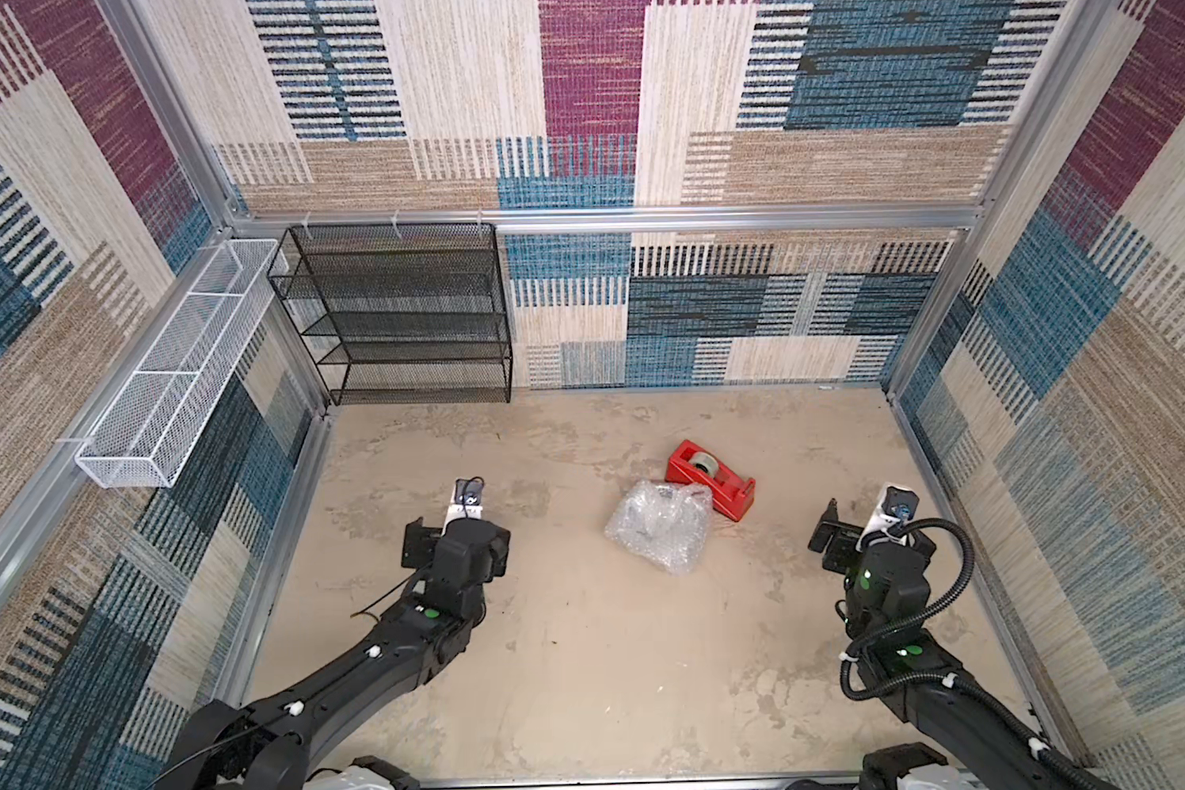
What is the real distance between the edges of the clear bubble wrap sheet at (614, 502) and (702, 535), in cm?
15.2
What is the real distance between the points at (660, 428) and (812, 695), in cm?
54.1
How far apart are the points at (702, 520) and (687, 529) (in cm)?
3.3
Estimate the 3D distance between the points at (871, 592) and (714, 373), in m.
0.684
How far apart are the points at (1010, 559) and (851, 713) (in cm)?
37.1
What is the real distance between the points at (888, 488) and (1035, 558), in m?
0.368
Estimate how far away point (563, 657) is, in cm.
88.5
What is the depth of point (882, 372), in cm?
125.2
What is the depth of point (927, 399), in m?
1.165
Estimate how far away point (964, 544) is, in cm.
60.7
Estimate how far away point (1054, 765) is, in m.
0.476
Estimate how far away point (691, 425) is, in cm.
118.8
